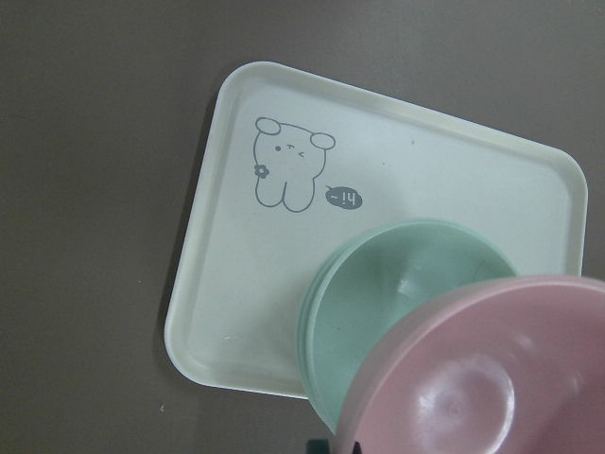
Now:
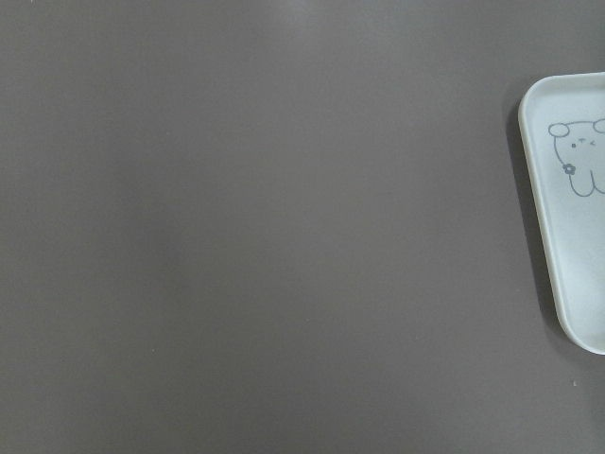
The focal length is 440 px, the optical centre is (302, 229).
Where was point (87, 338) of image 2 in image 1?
out of view
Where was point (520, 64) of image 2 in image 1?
[255, 42]
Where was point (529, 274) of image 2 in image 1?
[162, 268]
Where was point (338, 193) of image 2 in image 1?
out of view
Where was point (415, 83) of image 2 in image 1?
[120, 13]
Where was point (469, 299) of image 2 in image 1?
[73, 271]
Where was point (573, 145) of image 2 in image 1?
[277, 147]
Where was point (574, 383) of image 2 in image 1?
[162, 406]
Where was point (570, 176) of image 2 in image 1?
[259, 179]
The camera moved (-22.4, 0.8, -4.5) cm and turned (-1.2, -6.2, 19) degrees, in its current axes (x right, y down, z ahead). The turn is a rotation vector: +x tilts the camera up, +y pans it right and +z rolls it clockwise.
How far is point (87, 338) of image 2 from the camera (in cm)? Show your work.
Same point in image 1: out of view, so can't triangulate
Depth by eye ≈ 30.6 cm
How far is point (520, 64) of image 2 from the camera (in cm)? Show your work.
Same point in image 1: (255, 42)
Lens distortion: small
With the camera's turn undone = (255, 42) rotated by (1.2, 6.2, -19) degrees = (242, 51)
Shift in x = 242 − 520 = -278 px
Pixels from centre = 242 − 302 = -60 px
Depth = (focal length × move right − pixels from centre × move ahead) / shift = (440 × (-22.4) − (-60) × (-4.5)) / (-278) = (-9856 − 270) / (-278) = -10126 / (-278) = 36.4 cm
